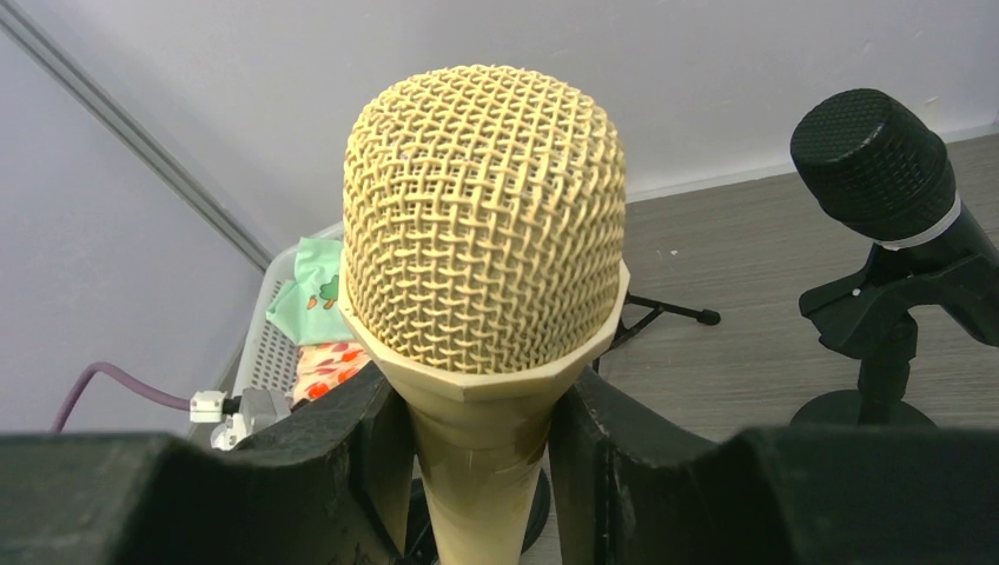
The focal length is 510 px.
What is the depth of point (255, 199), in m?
0.902
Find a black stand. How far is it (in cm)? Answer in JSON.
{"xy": [706, 317], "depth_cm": 52.8}
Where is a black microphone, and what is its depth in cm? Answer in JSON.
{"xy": [868, 155], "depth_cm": 18.5}
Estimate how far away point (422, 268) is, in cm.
7.5
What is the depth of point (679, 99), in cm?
61.8
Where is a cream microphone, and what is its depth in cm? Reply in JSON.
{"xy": [483, 281], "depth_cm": 7.4}
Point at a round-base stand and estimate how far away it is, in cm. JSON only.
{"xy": [834, 409], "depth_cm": 41.9}
